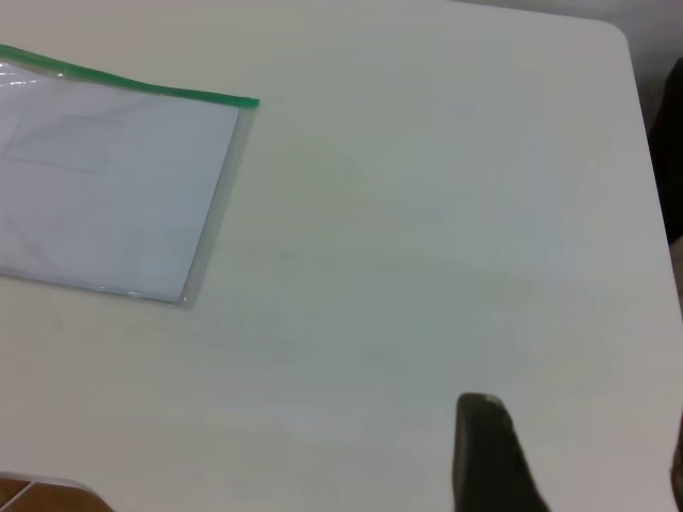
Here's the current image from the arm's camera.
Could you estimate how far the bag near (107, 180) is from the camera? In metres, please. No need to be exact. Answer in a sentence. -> Relative to the camera, the bag near (107, 180) sits at a depth of 0.57 metres.
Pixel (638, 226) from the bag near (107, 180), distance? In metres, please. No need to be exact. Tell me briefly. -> Straight-line distance, pixel (638, 226) to the bag near (107, 180): 0.47 metres.
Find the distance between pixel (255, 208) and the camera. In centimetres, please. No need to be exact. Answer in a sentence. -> Seen from the camera, pixel (255, 208) lies at a depth of 57 centimetres.
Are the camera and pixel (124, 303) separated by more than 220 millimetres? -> Yes
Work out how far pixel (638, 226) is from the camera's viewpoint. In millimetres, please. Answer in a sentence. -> The estimated depth of pixel (638, 226) from the camera is 585 millimetres.
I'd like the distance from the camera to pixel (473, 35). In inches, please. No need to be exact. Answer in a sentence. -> The distance between the lens and pixel (473, 35) is 28 inches.
